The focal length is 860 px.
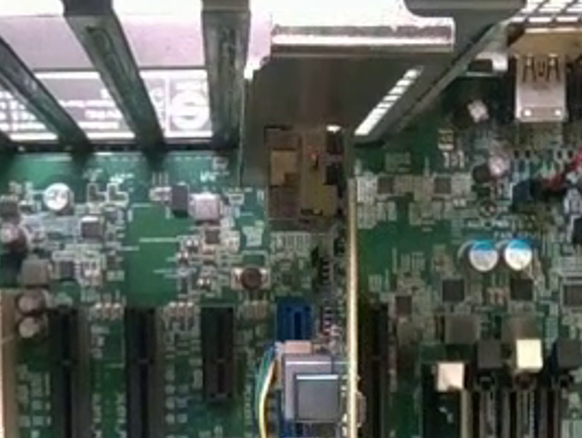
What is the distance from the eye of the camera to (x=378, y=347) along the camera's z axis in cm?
22.8

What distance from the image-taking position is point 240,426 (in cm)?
23.1

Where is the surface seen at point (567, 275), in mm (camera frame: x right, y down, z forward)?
(76, 16, 242)

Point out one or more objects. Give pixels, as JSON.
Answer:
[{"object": "gpu", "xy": [347, 432]}]

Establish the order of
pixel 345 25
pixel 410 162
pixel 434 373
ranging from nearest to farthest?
pixel 345 25 → pixel 434 373 → pixel 410 162

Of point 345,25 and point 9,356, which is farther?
point 9,356

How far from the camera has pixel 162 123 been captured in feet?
0.701

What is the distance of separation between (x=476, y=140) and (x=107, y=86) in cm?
11.0

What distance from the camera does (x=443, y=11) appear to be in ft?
0.442

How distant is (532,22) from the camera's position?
0.683ft

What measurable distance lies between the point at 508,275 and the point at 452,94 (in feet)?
0.169

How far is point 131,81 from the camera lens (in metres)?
0.174

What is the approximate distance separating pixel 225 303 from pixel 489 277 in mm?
73

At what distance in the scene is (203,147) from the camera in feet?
0.781

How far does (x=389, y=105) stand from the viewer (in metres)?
0.195

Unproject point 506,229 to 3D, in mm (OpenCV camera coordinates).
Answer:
(59, 3, 242)

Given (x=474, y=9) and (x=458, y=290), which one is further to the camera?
(x=458, y=290)

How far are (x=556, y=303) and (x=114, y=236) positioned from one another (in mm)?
123
